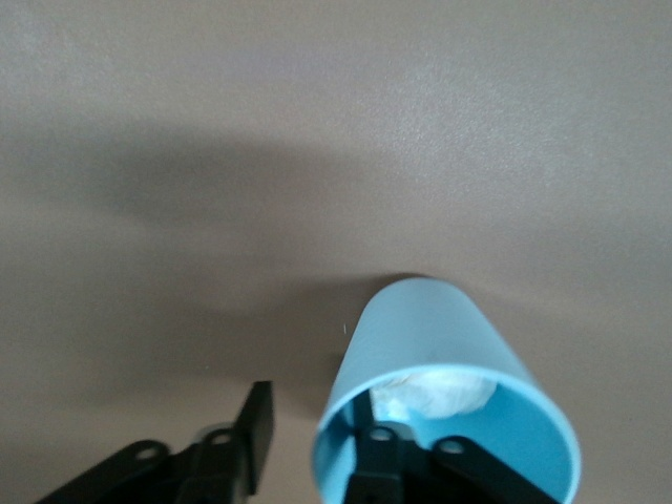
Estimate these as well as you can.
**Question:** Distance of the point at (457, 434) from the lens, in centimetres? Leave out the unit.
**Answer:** 16.5

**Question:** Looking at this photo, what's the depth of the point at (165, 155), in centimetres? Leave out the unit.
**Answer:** 17.0

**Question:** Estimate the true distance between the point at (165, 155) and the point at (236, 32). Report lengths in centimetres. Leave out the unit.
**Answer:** 5.8

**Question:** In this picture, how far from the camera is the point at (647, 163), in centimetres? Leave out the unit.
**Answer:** 17.3

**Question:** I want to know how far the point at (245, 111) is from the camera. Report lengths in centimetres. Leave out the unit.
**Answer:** 16.6

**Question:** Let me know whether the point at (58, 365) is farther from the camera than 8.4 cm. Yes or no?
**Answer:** yes

